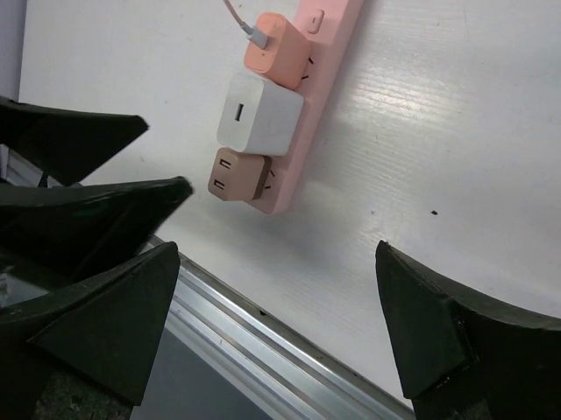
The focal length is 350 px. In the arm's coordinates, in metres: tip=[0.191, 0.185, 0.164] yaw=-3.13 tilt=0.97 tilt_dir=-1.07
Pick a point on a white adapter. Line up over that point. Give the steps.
White adapter: at (259, 114)
Going straight down, the gripper lands at: (391, 222)
Error right in the image ≈ -0.069 m
Error up in the image ≈ 0.079 m
Image right, in the arm's axes = (cos(yaw), sin(yaw)) = (cos(-3.13), sin(-3.13)) = (-1.000, -0.012)
Image up, in the arm's axes = (-sin(yaw), cos(yaw)) = (0.012, -1.000)
Move = error right × image right + error up × image up = -0.069 × (-1.000, -0.012) + 0.079 × (0.012, -1.000) = (0.070, -0.078) m
Target = tip + move = (0.191, 0.185) + (0.070, -0.078) = (0.261, 0.107) m
Length of the move = √(0.070² + (-0.078)²) = 0.105 m
Lined up before moving (within 0.02 m)? 0.105 ≥ 0.02, so no
